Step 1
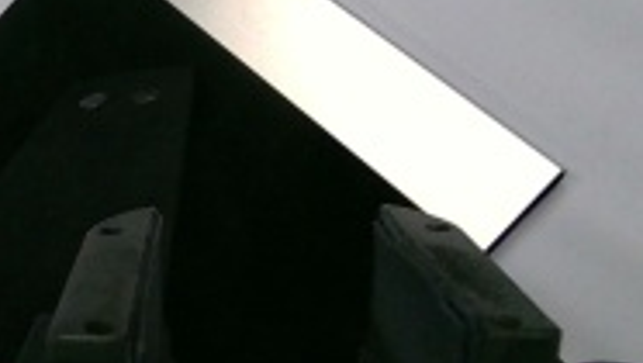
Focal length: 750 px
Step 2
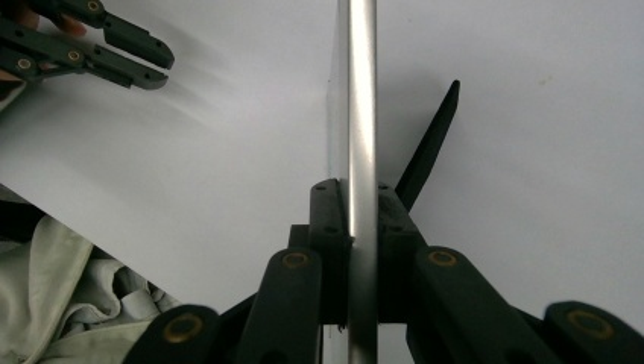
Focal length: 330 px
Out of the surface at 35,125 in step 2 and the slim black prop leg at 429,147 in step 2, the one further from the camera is the surface at 35,125 in step 2.
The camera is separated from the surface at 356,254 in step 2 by 7.6 centimetres.
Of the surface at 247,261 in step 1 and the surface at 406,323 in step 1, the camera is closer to the surface at 406,323 in step 1.
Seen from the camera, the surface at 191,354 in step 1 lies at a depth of 18.9 centimetres.
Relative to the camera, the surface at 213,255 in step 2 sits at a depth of 24.0 centimetres.
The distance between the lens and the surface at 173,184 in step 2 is 24.6 centimetres.
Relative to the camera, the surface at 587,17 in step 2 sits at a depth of 19.7 centimetres.
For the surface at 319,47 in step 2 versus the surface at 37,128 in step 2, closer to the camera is the surface at 319,47 in step 2.
